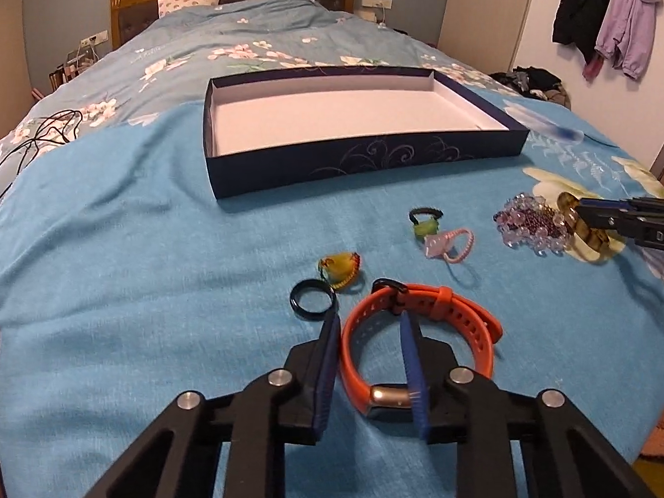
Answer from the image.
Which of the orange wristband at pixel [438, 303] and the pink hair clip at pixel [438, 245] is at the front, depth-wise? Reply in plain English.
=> The orange wristband, I think.
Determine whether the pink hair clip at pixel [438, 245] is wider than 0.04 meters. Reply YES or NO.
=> NO.
